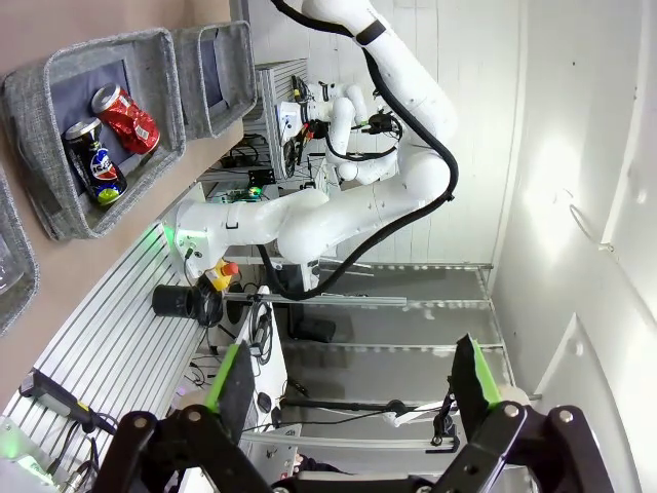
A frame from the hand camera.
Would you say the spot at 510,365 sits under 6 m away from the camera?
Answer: Yes
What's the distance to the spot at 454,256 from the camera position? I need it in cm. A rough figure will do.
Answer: Approx. 402 cm
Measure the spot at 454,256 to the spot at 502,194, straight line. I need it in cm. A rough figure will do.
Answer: Approx. 90 cm
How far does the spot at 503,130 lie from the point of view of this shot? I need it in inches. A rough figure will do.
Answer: Approx. 124 in
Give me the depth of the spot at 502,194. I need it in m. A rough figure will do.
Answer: Approx. 3.50 m
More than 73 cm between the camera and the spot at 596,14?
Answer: Yes
